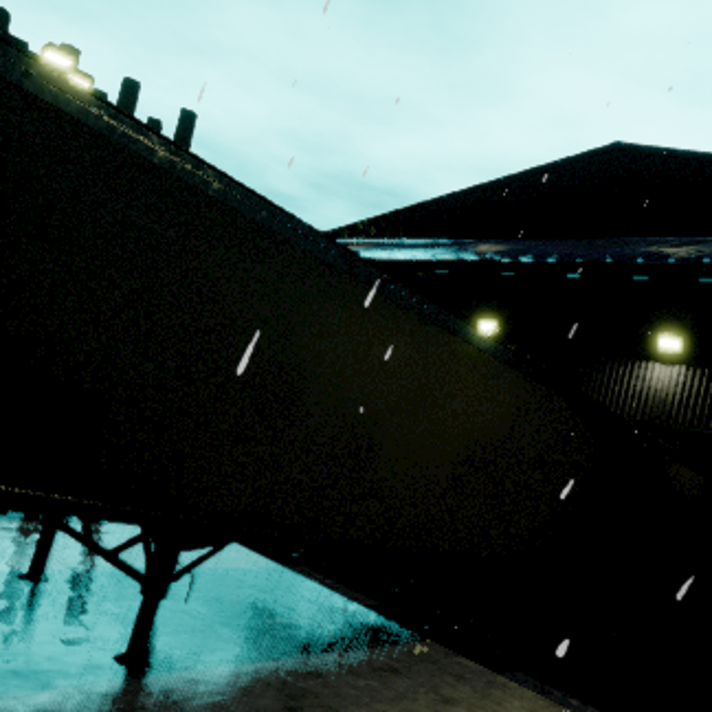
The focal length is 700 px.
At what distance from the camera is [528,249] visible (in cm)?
1450

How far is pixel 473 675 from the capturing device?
23.8 ft

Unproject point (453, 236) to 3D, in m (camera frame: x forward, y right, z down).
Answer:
(20.77, 2.96, -3.44)

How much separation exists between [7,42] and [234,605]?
589 centimetres

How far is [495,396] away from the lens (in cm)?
867

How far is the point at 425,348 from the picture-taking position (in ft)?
25.2

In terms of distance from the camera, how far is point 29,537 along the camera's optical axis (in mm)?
9027

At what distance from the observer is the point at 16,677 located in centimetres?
522

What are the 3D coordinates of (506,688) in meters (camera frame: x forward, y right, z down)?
(7.07, 1.60, 3.51)

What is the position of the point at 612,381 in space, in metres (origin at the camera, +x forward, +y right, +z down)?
(16.27, 6.11, 0.64)

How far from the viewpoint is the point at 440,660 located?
297 inches

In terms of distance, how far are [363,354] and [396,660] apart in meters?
3.27

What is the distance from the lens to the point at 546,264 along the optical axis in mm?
11036

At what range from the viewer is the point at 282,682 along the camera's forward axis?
20.0ft
